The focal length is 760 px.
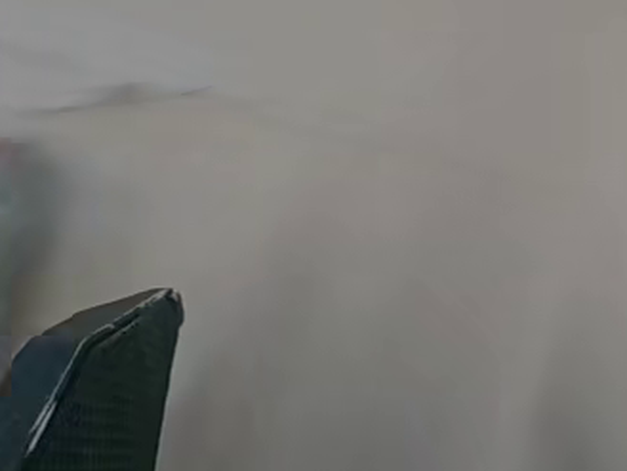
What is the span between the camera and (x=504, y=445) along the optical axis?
0.423ft

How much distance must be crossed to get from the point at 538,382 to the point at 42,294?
0.325 feet

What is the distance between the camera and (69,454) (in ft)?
0.222

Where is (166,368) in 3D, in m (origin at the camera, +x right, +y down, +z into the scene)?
(-0.019, 0.017, 0.099)

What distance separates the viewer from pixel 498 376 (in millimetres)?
143

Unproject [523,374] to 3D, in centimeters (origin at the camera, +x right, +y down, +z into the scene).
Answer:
(4.1, 2.7, 14.4)

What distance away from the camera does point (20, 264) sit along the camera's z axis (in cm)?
16.0

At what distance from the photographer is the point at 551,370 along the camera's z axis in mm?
144

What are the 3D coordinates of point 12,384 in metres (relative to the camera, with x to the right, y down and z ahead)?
(-0.027, 0.014, 0.071)

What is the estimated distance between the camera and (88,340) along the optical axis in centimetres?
7.6

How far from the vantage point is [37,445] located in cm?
6.3

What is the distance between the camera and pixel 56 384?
0.069 meters

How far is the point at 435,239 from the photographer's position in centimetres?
18.1
